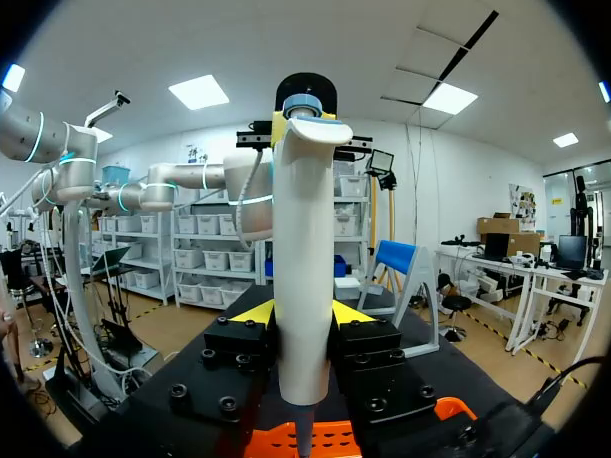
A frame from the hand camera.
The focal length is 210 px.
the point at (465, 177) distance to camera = 2.66 m
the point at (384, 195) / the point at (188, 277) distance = 2.91 m
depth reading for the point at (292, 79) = 0.18 m
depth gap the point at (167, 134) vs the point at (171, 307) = 0.57 m
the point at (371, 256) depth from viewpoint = 2.09 m
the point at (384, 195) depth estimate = 2.66 m
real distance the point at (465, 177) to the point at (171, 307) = 4.79 m
